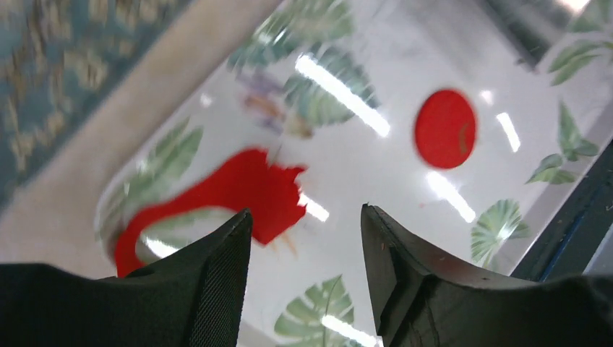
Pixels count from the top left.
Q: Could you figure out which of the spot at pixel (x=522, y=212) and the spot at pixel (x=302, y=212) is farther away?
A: the spot at pixel (x=522, y=212)
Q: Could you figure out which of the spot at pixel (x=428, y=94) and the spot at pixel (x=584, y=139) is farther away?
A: the spot at pixel (x=584, y=139)
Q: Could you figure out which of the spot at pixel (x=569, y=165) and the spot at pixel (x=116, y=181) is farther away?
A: the spot at pixel (x=569, y=165)
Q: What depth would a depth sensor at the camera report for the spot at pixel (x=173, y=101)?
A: approx. 191 millimeters
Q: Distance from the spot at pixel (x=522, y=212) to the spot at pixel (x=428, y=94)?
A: approx. 169 millimeters
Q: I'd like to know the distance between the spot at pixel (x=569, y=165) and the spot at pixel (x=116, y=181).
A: approx. 404 millimeters
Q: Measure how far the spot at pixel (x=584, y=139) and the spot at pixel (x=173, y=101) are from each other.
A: approx. 394 millimeters
